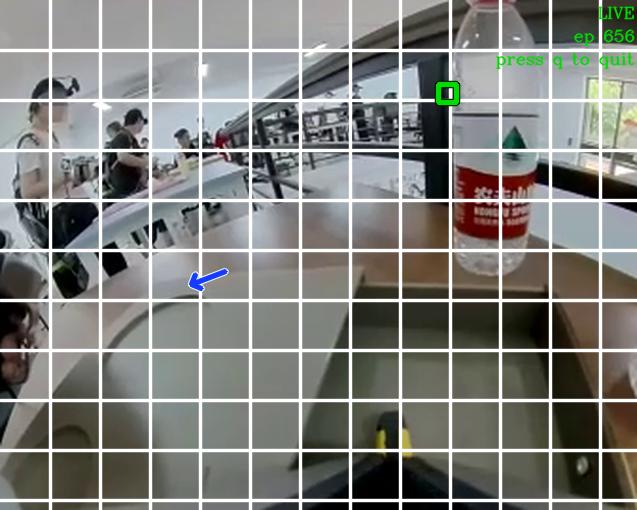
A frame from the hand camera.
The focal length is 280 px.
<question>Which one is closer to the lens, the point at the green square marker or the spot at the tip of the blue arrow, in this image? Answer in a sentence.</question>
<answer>That's the spot at the tip of the blue arrow.</answer>
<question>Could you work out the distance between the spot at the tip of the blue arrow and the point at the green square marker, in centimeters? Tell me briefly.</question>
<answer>Around 46 centimeters.</answer>
